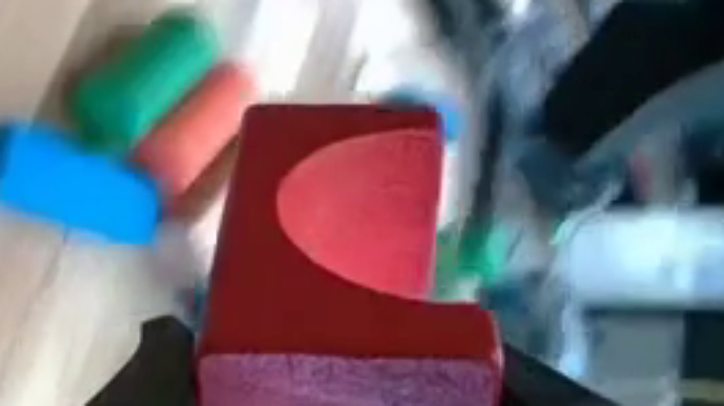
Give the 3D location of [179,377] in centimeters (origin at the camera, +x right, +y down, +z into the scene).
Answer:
(-1.9, 1.8, 8.8)

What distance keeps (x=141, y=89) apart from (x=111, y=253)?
0.07 metres

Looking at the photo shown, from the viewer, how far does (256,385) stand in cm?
8.4

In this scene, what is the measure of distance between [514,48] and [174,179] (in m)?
0.40

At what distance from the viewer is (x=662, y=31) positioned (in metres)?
0.17

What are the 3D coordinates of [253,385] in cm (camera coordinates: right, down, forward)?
(-1.1, 1.7, 8.4)

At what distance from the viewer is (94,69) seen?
0.33 m

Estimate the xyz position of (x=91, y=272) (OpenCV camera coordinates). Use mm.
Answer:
(-102, 26, 326)

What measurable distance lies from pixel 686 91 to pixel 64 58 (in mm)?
230

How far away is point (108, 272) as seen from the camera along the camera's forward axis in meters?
0.33

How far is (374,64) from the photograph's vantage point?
54.3 centimetres

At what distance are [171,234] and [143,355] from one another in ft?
0.84

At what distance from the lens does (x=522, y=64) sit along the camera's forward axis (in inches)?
26.45

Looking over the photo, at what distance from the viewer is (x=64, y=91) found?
31.7 cm

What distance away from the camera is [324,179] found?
0.375 ft

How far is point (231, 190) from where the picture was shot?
109mm
